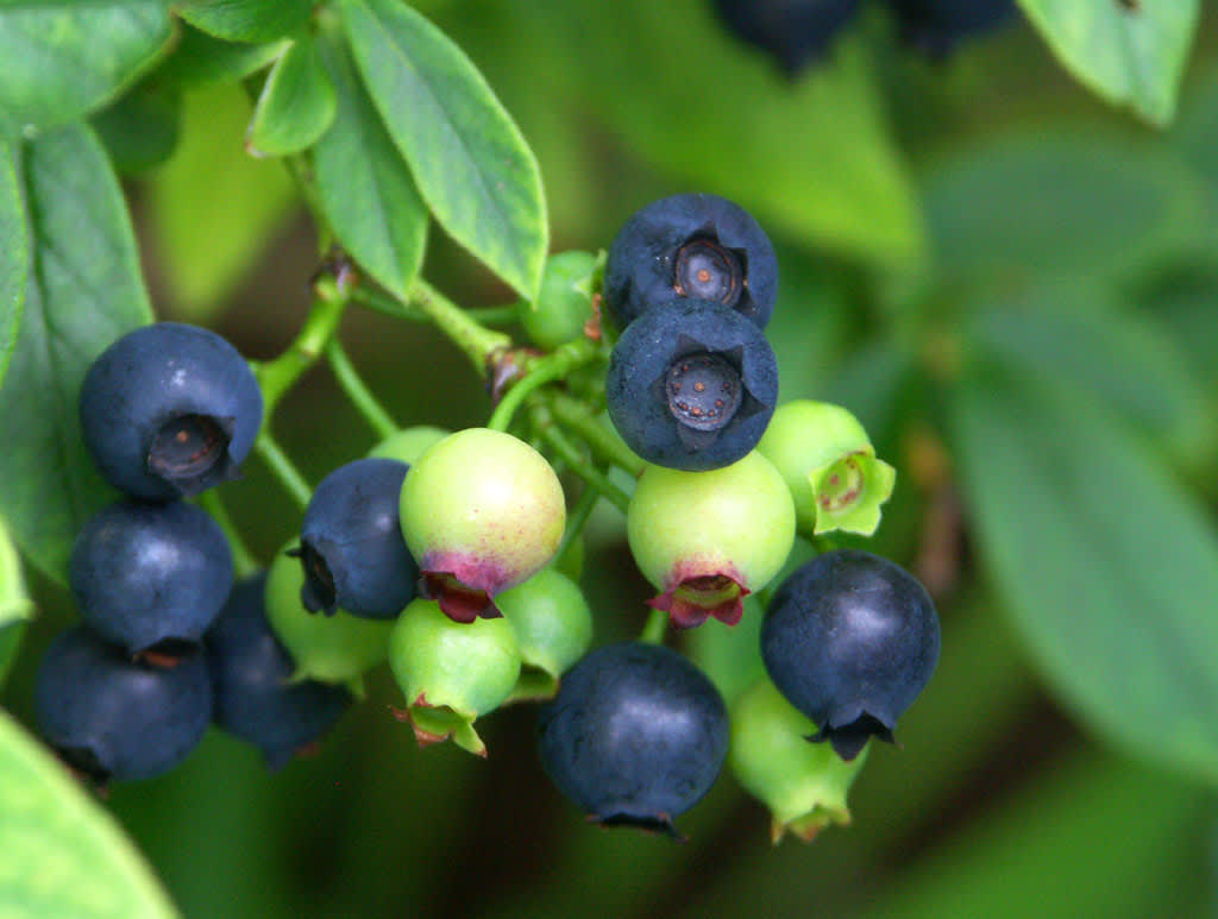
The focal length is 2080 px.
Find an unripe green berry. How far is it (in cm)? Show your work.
Pixel: (478, 517)
Edges: (457, 619), (501, 432)
Apparent size = √((501 − 457)² + (619 − 432)²) = 192 px
True size ≈ 1.3 cm
Depth = focal length × true size ÷ apparent size = 2080 × 1.3 ÷ 192 = 14.1 cm
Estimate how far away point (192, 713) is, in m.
0.161
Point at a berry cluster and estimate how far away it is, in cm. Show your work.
Pixel: (513, 554)
Edges: (74, 584), (872, 529)
Apparent size = √((872 − 74)² + (584 − 529)²) = 800 px
True size ≈ 5.8 cm
Depth = focal length × true size ÷ apparent size = 2080 × 5.8 ÷ 800 = 15.1 cm
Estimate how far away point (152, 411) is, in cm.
14.8
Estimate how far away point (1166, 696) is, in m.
0.240
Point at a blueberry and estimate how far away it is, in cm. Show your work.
Pixel: (852, 644)
Edges: (849, 549), (854, 756)
Apparent size = √((854 − 849)² + (756 − 549)²) = 207 px
True size ≈ 1.5 cm
Depth = focal length × true size ÷ apparent size = 2080 × 1.5 ÷ 207 = 15.1 cm
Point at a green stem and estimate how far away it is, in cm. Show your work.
Pixel: (303, 345)
Edges: (263, 415), (341, 285)
Apparent size = √((341 − 263)² + (415 − 285)²) = 152 px
True size ≈ 1.2 cm
Depth = focal length × true size ÷ apparent size = 2080 × 1.2 ÷ 152 = 16.4 cm
